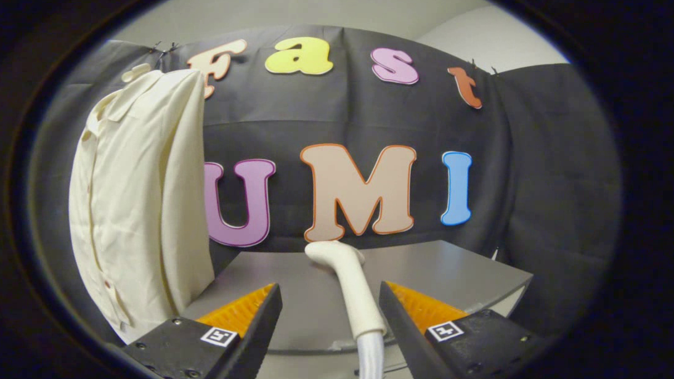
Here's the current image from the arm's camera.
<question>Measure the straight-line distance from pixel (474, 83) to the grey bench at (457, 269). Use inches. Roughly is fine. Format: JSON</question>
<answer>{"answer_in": 38}</answer>
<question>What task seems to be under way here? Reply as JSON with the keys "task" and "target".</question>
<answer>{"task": "steaming or smoothing with a handheld tool", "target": "cream garment"}</answer>
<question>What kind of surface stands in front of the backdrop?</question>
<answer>It is a flat, plain grey tabletop.</answer>
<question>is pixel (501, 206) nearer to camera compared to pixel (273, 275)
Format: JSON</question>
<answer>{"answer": false}</answer>
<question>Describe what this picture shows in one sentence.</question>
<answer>A fisheye view shows a two-fingered gripper near a white handheld tool with a hose-like end, beside a hanging cream garment, with colourful letters on a dark cloth behind.</answer>
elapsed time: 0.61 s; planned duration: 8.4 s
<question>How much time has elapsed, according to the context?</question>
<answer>0.61 s</answer>
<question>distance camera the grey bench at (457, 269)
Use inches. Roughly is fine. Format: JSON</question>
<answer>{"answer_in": 12}</answer>
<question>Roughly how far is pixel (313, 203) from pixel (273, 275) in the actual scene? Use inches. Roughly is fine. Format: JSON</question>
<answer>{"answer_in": 12}</answer>
